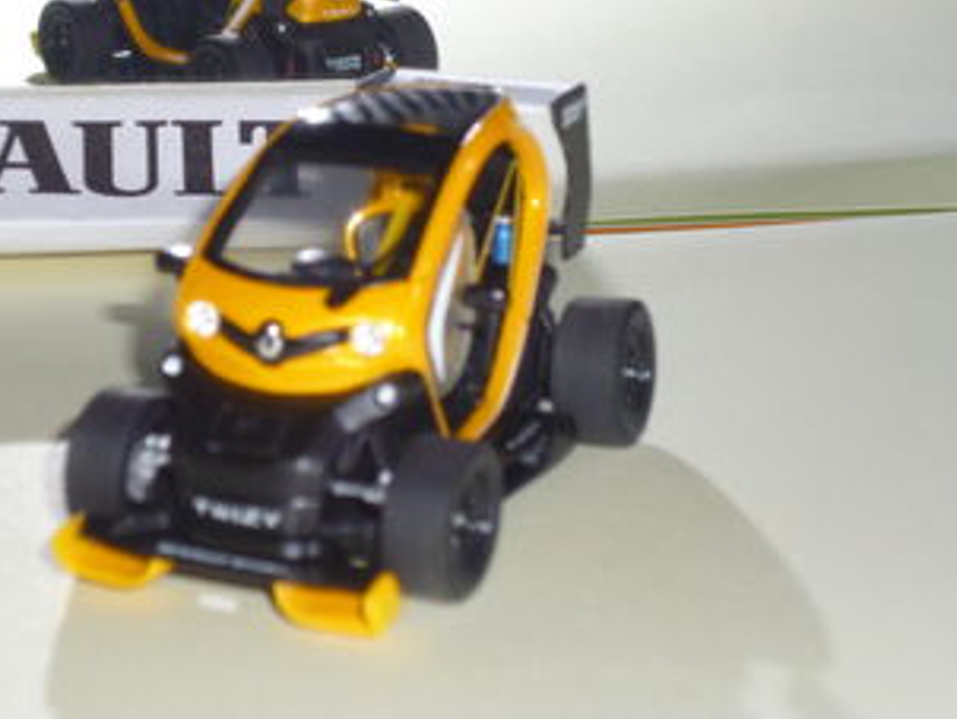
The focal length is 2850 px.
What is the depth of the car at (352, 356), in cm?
24.9
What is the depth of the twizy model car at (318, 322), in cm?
24.9
